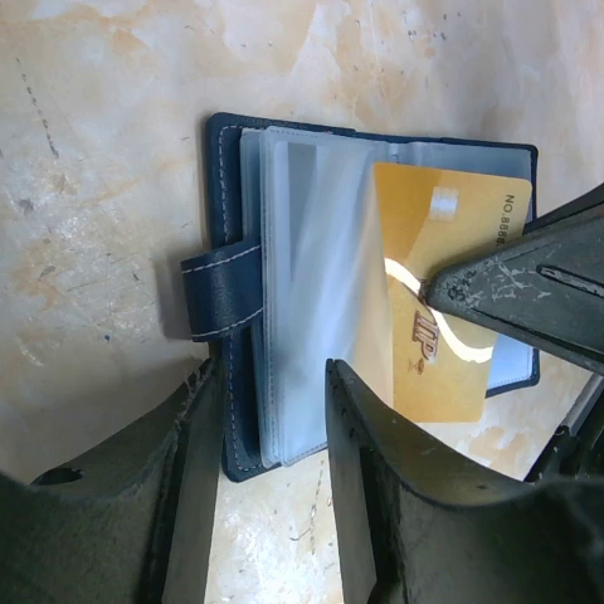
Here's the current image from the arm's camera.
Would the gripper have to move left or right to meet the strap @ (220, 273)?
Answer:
Pretty sure it's left.
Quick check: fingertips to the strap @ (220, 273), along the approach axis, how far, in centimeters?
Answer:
Around 1.4 centimeters forward.
